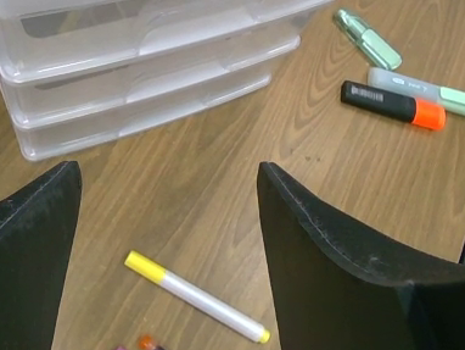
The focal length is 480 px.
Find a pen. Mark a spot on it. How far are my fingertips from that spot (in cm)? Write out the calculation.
Where the fingertips would meet: at (167, 173), depth ≈ 14.9 cm
Pen: at (224, 314), depth ≈ 35.6 cm
Forward = object depth − fingertip depth = 35.6 − 14.9 = 20.7 cm
Right of the fingertips ≈ 3.4 cm
Down from the fingertips ≈ 13.1 cm
Straight-line distance = √(forward² + right² + down²) = √(20.7² + 3.4² + 13.1²) = 24.7 cm
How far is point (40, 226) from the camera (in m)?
0.110
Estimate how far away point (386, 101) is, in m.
0.465
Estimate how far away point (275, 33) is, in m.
0.351
